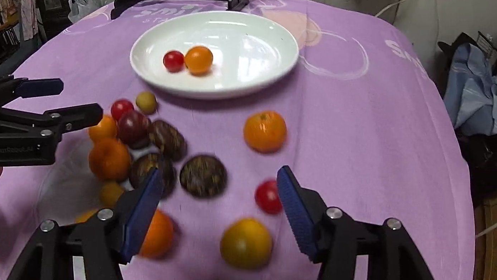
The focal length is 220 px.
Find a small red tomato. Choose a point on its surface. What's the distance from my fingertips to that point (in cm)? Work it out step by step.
Where the fingertips would meet: at (223, 175), depth ≈ 12.9 cm
Small red tomato: at (173, 61), depth ≈ 29.1 cm
Forward = object depth − fingertip depth = 29.1 − 12.9 = 16.2 cm
Right of the fingertips ≈ -6.7 cm
Down from the fingertips ≈ -11.0 cm
Straight-line distance = √(forward² + right² + down²) = √(16.2² + (-6.7)² + (-11.0)²) = 20.7 cm
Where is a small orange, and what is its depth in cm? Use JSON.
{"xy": [198, 59], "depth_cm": 28.0}
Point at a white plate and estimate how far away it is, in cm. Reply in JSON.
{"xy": [260, 85], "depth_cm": 23.8}
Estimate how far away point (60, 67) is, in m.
0.347
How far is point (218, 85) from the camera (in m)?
0.281
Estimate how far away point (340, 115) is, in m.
0.235
